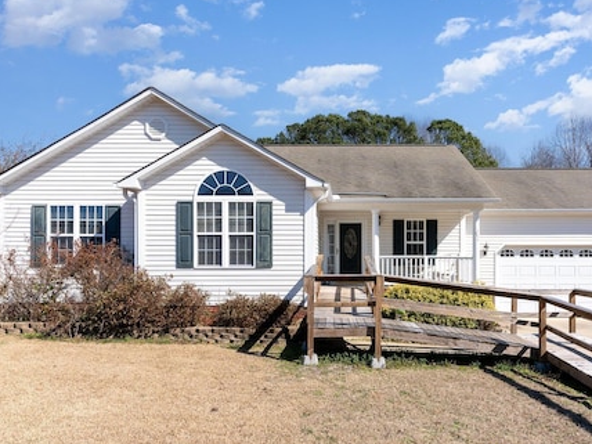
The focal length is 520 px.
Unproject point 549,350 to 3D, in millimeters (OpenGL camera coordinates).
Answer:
(4132, -2094, -7979)

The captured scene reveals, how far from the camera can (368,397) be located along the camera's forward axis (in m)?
6.43

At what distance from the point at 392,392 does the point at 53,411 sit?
4.06m

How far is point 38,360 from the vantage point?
9.00 m

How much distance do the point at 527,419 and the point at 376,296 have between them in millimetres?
3147

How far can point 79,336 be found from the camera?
11.2 meters

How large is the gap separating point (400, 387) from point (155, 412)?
3.13 meters

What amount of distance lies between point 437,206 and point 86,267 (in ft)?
29.1

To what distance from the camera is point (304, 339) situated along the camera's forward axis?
10.7m

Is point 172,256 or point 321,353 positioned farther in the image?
point 172,256

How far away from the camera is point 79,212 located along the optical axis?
13.7 metres

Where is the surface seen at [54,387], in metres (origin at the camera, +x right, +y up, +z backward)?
(-3.20, -2.23, -7.22)

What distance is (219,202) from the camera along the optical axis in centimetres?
1210

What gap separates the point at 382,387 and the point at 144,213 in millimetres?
7446

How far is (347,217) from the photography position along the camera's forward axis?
15.8 metres

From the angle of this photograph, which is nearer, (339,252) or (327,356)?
(327,356)

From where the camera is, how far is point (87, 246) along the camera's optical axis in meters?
12.4

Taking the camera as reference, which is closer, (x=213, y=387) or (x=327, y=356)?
(x=213, y=387)

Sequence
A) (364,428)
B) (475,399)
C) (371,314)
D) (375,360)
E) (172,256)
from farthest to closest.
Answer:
(172,256) > (371,314) > (375,360) > (475,399) > (364,428)

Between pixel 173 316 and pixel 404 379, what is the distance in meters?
5.63

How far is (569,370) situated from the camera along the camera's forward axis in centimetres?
709

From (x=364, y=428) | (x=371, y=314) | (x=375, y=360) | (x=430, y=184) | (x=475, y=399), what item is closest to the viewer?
(x=364, y=428)

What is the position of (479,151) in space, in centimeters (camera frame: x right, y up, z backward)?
(1343, 517, -3696)
